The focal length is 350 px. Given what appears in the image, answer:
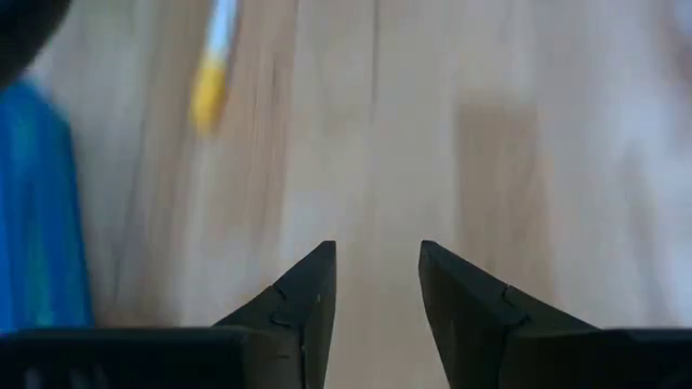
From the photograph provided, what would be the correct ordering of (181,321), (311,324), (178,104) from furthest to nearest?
(178,104)
(181,321)
(311,324)

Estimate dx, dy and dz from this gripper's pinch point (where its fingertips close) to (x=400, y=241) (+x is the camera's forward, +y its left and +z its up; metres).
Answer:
(0.063, -0.015, -0.002)

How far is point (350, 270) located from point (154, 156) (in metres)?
0.115

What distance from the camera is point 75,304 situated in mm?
146

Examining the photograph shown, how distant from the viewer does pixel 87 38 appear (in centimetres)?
19.0

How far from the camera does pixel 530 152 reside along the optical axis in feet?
0.605

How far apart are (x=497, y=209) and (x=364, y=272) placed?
75 millimetres

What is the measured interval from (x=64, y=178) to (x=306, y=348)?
0.528 ft

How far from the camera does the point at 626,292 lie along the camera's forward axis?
0.558ft

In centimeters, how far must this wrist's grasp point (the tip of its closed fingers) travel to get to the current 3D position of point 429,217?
7.3

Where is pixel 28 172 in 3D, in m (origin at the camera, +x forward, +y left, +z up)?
(0.134, 0.124, 0.010)

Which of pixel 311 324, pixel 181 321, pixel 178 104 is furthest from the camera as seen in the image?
pixel 178 104

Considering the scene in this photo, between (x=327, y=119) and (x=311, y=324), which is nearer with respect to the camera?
(x=311, y=324)

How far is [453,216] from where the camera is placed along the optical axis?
0.576 ft

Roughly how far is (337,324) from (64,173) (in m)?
0.145

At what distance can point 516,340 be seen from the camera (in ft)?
0.185

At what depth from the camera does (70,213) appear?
158mm

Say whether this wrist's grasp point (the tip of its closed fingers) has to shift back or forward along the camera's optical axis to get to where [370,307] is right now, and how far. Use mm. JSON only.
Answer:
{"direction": "forward", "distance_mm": 55}

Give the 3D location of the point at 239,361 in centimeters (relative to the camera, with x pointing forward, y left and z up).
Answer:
(3.6, 1.1, -1.7)

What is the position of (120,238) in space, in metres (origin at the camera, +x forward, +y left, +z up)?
(0.168, 0.110, -0.019)

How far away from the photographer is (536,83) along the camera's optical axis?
0.193m

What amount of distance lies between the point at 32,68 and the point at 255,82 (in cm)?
11.9

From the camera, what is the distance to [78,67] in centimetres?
18.7

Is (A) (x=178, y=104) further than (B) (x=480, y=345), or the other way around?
(A) (x=178, y=104)

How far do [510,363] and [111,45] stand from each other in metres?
0.233

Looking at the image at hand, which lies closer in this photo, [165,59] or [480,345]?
[480,345]

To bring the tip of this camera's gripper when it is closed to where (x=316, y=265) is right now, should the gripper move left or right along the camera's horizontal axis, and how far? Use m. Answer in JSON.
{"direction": "left", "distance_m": 0.018}
